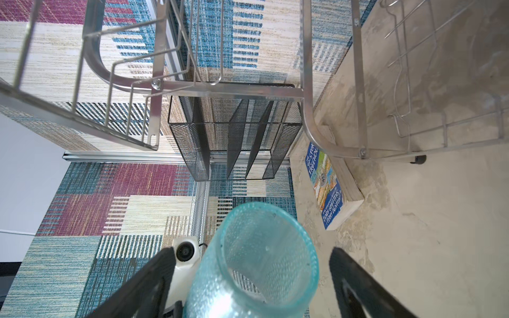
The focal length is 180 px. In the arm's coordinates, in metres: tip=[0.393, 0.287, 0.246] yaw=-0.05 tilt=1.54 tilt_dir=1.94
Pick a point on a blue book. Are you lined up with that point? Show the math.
Blue book: at (327, 187)
Spot straight below the gripper: (310, 259)
Gap right in the image ≈ -0.226 m, after correcting for the viewing angle (in raw pixels, the point is right of the landing spot)
Gap up in the image ≈ 0.181 m
Image right, in the arm's axes = (cos(yaw), sin(yaw)) = (cos(-0.05), sin(-0.05)) = (0.999, -0.050)
Image up, in the arm's axes = (-sin(yaw), cos(yaw)) = (0.050, 0.999)
Move = gap right × image right + gap up × image up = -0.226 × (0.999, -0.050) + 0.181 × (0.050, 0.999) = (-0.217, 0.192) m
New position = tip + move = (0.393, 0.287) + (-0.217, 0.192) = (0.176, 0.479) m
Distance to move = √((-0.217)² + 0.192²) = 0.290 m
Lined up (within 0.02 m)? 0.290 ≥ 0.02, so no
